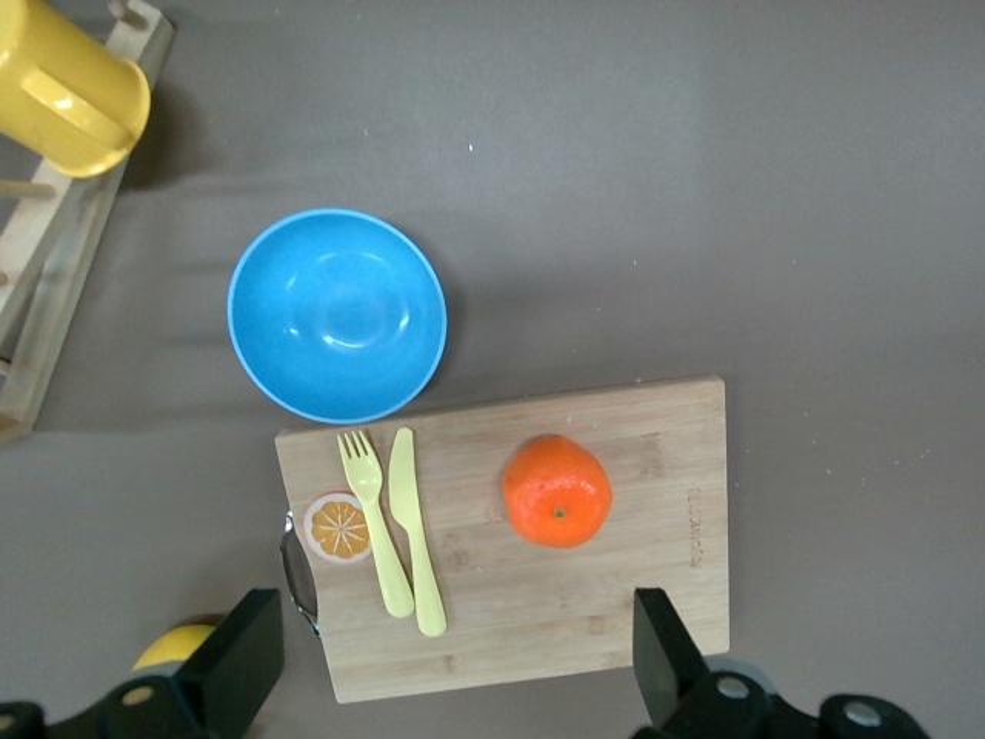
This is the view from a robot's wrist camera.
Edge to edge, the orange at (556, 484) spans 7.4 cm.
